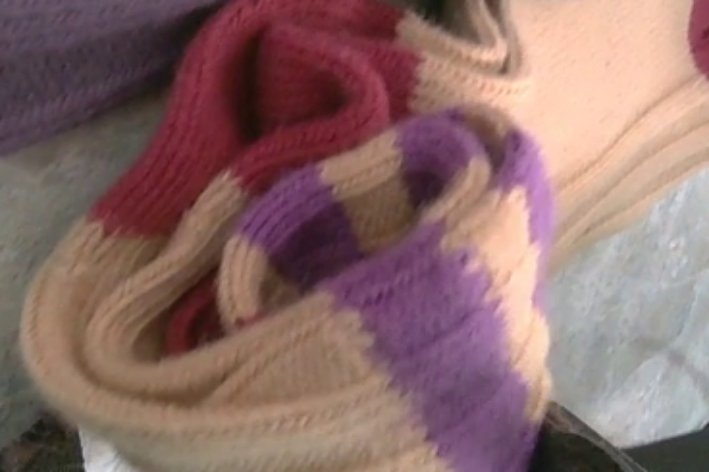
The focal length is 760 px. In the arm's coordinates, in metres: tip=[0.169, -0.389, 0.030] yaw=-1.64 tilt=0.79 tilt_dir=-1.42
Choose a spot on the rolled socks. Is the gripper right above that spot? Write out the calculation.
Rolled socks: at (334, 301)
Where the gripper would land: (228, 401)
Error right in the picture ≈ -0.009 m, after correcting for the viewing angle (in raw pixels, the point is right of the landing spot)
Error up in the picture ≈ 0.029 m
Picture right, in the arm's axes = (cos(yaw), sin(yaw)) = (cos(-1.64), sin(-1.64)) = (-0.069, -0.998)
Picture up, in the arm's axes = (-sin(yaw), cos(yaw)) = (0.998, -0.069)
Move = error right · picture right + error up · picture up = -0.009 · (-0.069, -0.998) + 0.029 · (0.998, -0.069) = (0.030, 0.007) m
Target = tip + move = (0.169, -0.389) + (0.030, 0.007) = (0.199, -0.382) m
Length of the move = √(0.030² + 0.007²) = 0.031 m
Lined up (within 0.02 m)? 0.031 ≥ 0.02, so no
